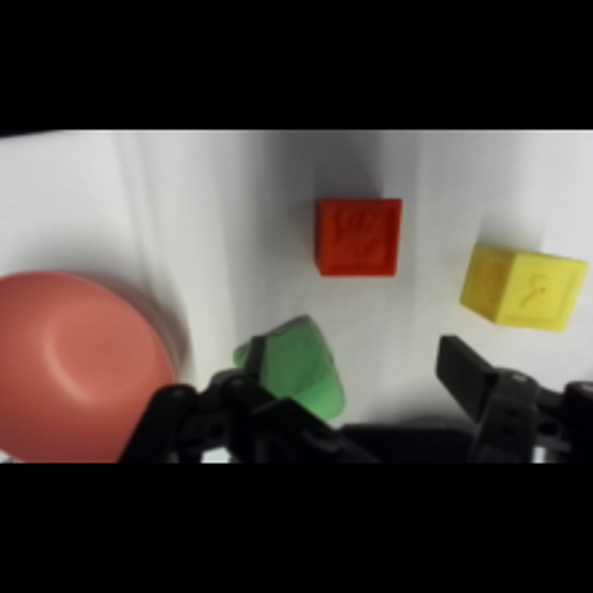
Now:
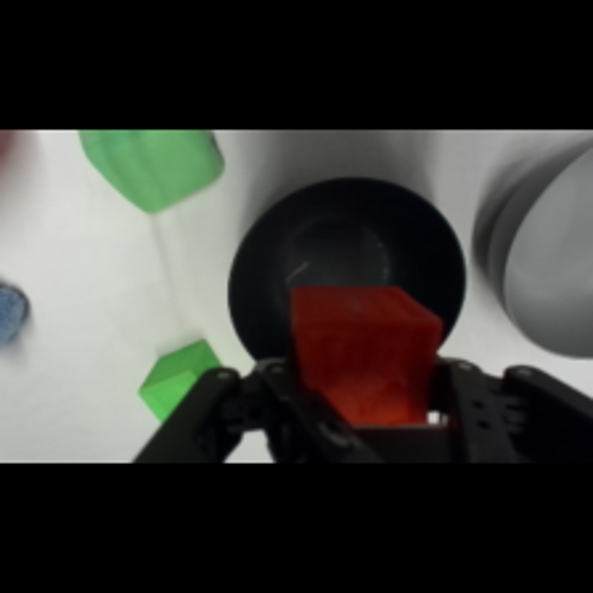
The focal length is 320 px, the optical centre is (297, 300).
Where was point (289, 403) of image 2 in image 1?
on the gripper
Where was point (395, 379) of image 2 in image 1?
out of view
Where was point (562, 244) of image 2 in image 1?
out of view
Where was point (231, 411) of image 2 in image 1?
on the gripper
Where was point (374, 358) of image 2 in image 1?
out of view
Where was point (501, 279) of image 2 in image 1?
out of view
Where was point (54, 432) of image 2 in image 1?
out of view
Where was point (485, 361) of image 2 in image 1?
out of view
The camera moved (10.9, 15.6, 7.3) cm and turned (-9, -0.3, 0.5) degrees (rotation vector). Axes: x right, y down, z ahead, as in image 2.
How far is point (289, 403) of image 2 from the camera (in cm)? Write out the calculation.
Match in image 1: it moves with the camera, so can't triangulate
Depth ≈ 9.0 cm
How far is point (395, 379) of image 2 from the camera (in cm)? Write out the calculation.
Match in image 1: out of view, so can't triangulate
Depth ≈ 12.4 cm
